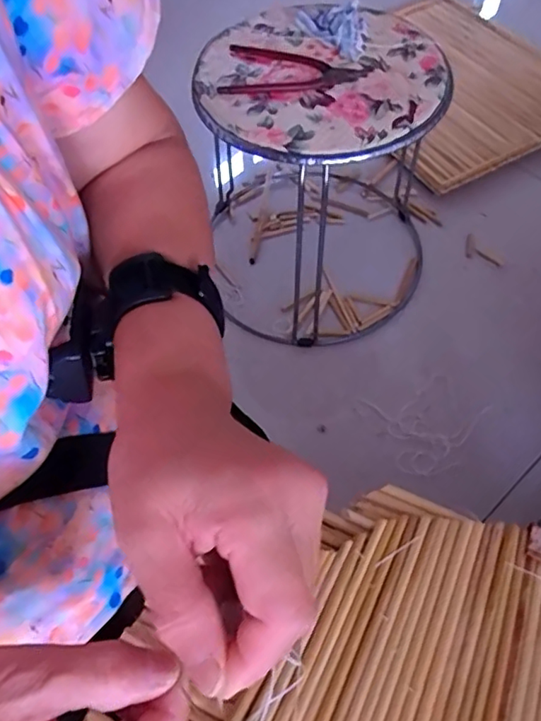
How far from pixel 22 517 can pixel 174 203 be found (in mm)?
192

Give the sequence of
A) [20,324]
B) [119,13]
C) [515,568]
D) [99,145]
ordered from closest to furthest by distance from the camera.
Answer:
[20,324], [119,13], [99,145], [515,568]

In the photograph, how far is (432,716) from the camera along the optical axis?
32.2 centimetres

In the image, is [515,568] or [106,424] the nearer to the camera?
[106,424]

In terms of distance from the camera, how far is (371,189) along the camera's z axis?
96.3 centimetres

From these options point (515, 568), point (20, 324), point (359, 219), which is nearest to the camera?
point (20, 324)

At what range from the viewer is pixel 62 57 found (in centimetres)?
26.4

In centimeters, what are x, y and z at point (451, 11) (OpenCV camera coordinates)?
(42.5, -82.0, 128.8)

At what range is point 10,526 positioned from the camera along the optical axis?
278mm

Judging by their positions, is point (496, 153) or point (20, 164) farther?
point (496, 153)

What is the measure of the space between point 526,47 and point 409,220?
1.969ft

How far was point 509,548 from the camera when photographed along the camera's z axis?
39.4cm

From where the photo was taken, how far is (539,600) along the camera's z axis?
0.373 m

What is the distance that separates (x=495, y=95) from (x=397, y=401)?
0.753 meters

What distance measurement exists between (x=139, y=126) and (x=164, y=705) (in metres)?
0.309

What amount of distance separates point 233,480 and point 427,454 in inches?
22.11

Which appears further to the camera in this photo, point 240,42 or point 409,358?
point 409,358

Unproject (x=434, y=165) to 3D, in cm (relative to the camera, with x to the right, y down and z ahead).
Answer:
(28.7, -34.1, 96.5)

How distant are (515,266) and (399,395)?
342 millimetres

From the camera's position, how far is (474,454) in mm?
709

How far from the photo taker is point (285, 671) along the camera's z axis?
32.8 centimetres

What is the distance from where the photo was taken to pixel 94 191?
327 millimetres

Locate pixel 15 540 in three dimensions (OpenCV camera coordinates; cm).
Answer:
(-12.8, 9.0, 27.7)
